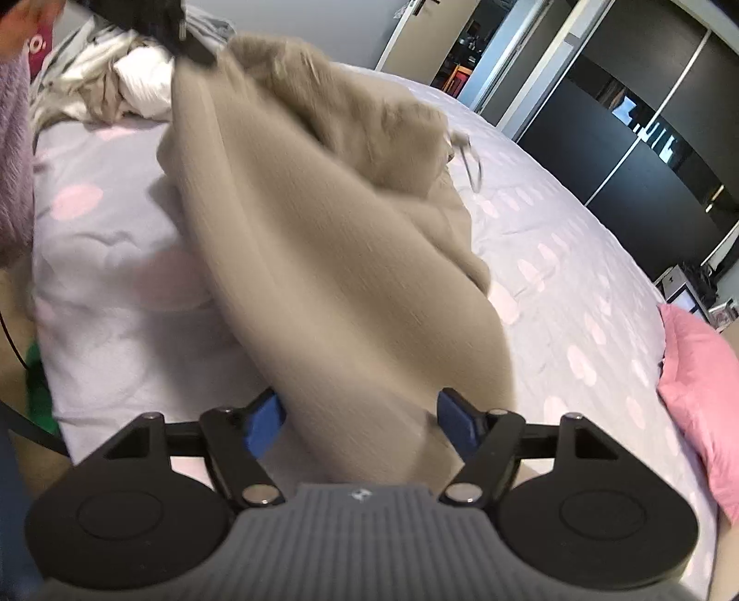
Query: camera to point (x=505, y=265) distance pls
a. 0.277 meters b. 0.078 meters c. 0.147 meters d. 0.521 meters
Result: d.
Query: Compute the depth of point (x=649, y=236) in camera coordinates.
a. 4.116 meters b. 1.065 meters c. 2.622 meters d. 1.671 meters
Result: d.
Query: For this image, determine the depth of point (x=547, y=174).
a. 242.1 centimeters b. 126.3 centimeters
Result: b.
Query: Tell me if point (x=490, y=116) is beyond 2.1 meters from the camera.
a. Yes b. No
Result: a.
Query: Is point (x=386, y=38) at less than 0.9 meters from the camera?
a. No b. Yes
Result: a.
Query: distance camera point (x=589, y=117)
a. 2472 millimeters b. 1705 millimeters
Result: b.
